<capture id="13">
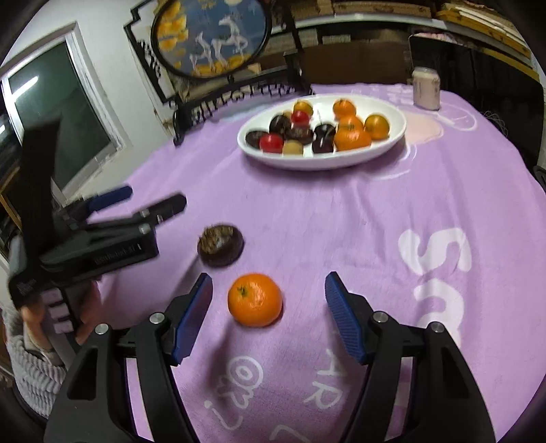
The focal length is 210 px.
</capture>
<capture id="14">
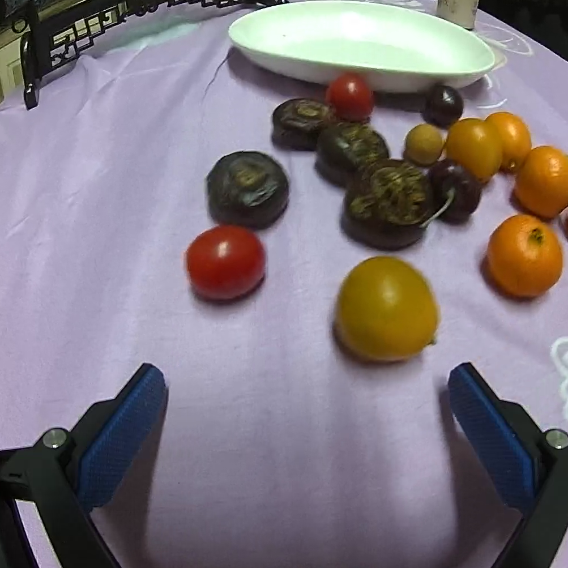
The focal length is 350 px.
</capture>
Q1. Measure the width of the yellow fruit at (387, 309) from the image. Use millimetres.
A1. 36 mm

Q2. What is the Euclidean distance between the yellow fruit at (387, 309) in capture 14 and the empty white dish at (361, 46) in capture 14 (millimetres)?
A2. 316 mm

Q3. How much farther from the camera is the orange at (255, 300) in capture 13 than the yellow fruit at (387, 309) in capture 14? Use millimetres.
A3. 21 mm

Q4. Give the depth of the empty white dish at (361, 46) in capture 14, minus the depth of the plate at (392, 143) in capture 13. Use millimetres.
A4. 116 mm

